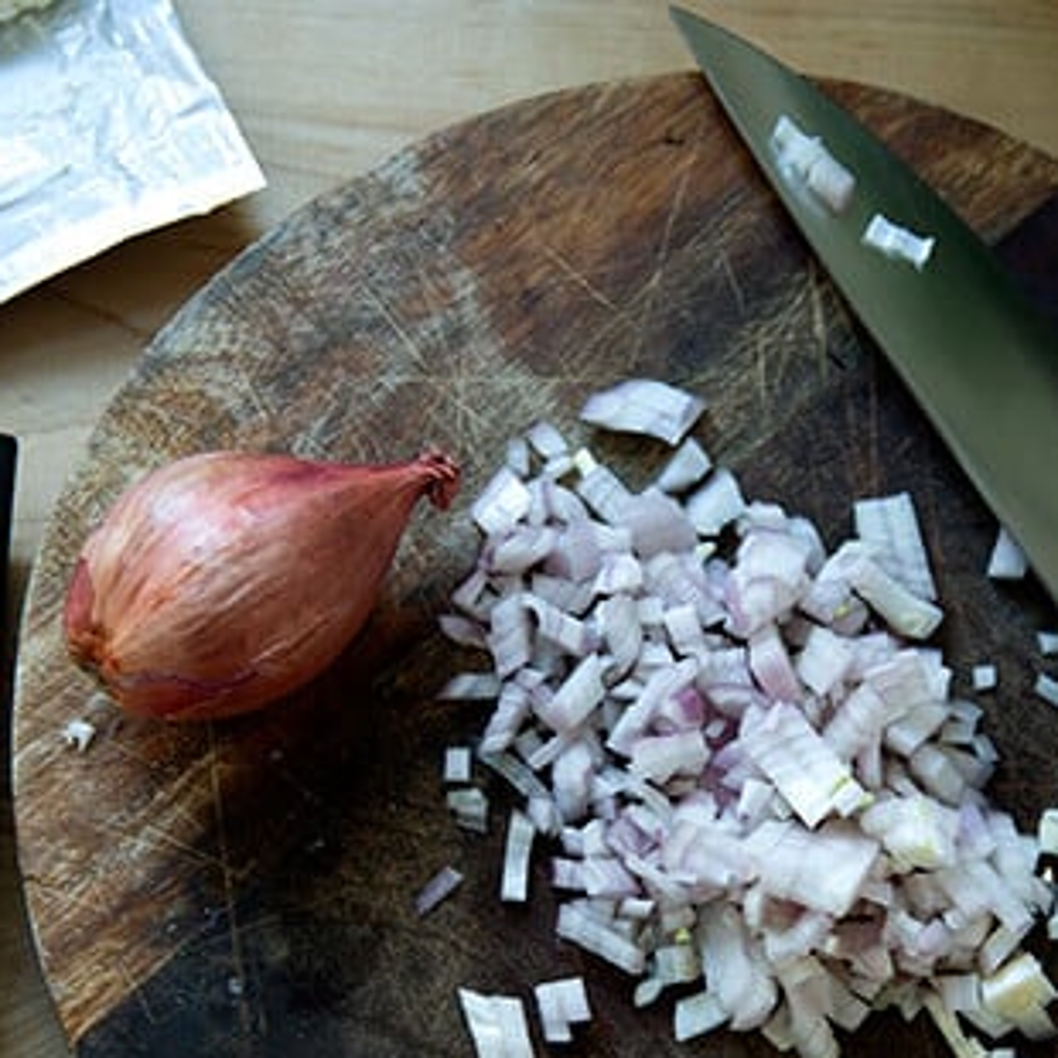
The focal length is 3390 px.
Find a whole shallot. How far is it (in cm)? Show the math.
Position in the image: (237, 575)
Opposite edges: (73, 656), (455, 469)
Span in the image = sqrt((455 - 73)^2 + (656 - 469)^2) = 425 px
Actual span ≈ 7.5 cm
Depth = focal length * actual span / span in the image = 3390 * 7.5 / 425 = 59.8 cm
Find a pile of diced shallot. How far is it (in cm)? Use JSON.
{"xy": [752, 769], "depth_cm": 61.6}
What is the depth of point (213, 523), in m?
0.60
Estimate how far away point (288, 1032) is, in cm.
61.5
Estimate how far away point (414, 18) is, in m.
0.66
